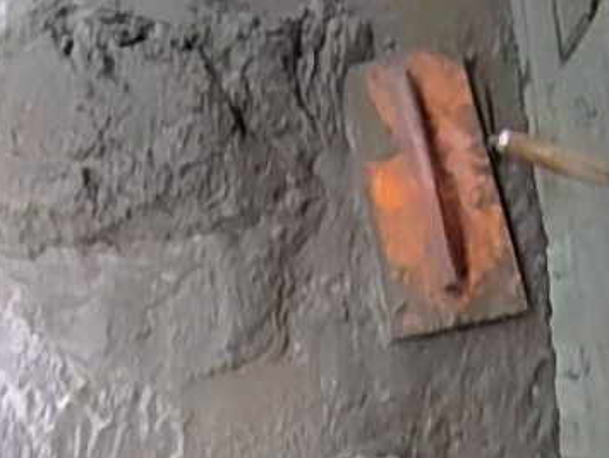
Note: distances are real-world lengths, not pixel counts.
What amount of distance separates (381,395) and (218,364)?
0.643 ft

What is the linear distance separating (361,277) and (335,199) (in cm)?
10.1

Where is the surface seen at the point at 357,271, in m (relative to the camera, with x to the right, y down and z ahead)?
(0.065, 0.053, 1.172)

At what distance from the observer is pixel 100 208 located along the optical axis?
3.691 ft

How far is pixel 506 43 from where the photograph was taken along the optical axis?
124.0cm

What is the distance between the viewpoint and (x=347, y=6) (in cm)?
126.1

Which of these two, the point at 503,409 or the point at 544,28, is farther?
the point at 544,28

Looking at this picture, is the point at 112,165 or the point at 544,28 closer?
the point at 112,165

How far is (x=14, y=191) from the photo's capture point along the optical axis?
3.756 ft

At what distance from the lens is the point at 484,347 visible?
1143 mm

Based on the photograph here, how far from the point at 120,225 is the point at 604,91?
843 mm

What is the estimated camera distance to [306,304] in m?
1.161

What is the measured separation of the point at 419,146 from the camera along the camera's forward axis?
3.863ft

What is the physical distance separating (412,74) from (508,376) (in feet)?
1.260

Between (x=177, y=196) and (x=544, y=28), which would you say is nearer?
(x=177, y=196)

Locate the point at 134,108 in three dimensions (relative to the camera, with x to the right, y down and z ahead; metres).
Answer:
(-0.189, -0.132, 1.139)

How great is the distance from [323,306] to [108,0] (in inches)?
18.23

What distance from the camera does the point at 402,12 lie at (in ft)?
4.141

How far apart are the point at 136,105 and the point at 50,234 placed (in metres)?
0.174

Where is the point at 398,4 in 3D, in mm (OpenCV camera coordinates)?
(122, -283, 1265)

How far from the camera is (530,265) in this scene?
45.96 inches
